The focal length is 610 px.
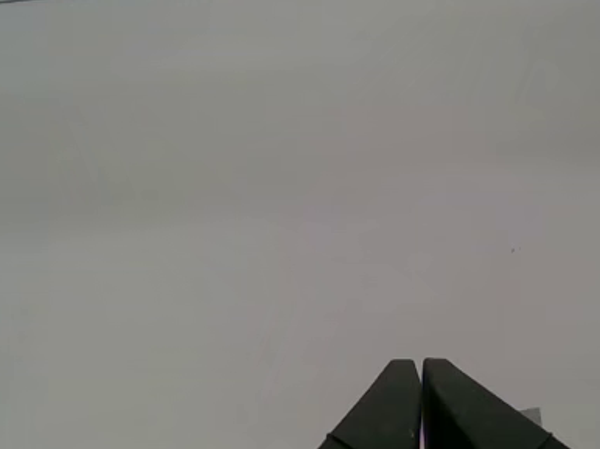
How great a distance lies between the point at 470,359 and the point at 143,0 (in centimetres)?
27.0

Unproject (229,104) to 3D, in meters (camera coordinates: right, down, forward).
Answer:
(-0.037, -0.063, 0.338)

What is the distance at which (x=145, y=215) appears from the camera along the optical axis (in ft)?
1.063

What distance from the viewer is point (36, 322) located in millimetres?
314

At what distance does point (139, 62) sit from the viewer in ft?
1.167

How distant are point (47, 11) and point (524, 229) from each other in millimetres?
295

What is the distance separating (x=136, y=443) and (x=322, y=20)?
0.240m

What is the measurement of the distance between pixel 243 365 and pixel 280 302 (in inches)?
1.39

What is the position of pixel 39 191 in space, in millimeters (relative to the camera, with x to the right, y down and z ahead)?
(-136, -16, 338)

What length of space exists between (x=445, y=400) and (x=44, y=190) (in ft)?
0.993

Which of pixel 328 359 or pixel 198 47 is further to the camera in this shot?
pixel 198 47

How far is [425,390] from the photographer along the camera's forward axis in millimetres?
87

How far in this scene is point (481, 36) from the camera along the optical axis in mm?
327

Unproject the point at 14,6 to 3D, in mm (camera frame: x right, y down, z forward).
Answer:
(-164, -125, 383)

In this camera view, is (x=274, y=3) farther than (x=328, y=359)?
Yes

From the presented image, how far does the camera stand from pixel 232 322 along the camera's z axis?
0.977ft

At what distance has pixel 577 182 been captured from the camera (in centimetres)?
29.2

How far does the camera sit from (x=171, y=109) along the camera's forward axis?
34.3 cm

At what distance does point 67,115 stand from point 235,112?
93mm

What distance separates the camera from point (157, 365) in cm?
29.7
